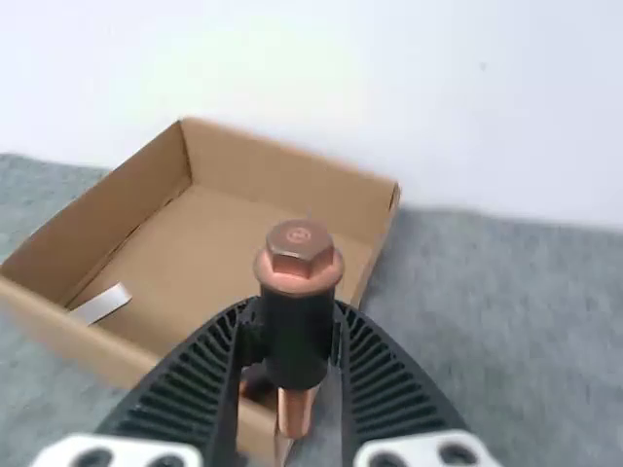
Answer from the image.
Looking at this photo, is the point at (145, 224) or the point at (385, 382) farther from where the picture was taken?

The point at (145, 224).

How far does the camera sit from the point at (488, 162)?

Roughly 36.0 centimeters.

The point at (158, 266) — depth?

Roughly 33.3 centimeters.

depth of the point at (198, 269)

Roughly 33.4 centimeters.

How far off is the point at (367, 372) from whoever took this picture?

Roughly 9.8 centimeters.

